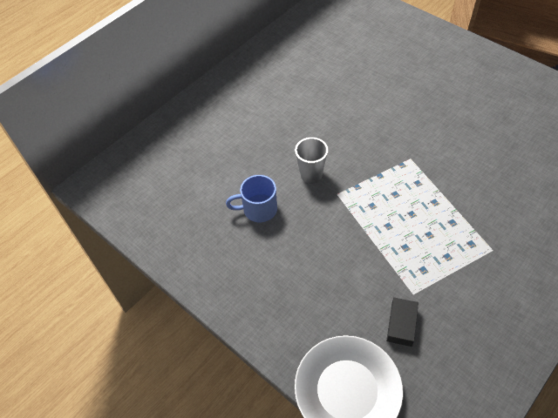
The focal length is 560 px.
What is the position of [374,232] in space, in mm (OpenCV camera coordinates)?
(212, 53, 1250)

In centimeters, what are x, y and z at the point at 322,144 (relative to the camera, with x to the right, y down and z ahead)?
(9.9, -14.7, 129.1)

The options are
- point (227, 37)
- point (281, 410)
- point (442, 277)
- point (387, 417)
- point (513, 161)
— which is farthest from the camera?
point (281, 410)

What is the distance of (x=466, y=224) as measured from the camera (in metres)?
1.253

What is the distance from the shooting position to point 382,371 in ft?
3.491

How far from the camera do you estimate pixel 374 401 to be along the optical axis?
1.041 metres

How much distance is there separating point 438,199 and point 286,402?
0.839 meters

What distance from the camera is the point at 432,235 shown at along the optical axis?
4.069ft

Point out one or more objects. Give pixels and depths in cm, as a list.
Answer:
- mug (256, 193): 131.5 cm
- block (402, 321): 109.9 cm
- cup (311, 153): 132.7 cm
- plate (348, 380): 106.4 cm

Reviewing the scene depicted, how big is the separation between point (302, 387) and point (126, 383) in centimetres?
94.3

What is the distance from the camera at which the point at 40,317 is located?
1.938 metres

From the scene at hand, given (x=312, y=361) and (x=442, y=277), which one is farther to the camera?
(x=442, y=277)

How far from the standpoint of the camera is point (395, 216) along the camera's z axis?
1.273 metres

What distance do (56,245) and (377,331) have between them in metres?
1.426

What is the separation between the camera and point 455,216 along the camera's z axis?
126.5 cm

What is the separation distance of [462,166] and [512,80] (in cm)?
34.1

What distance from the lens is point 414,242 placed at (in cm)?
123.2

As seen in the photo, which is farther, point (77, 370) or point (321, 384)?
point (77, 370)
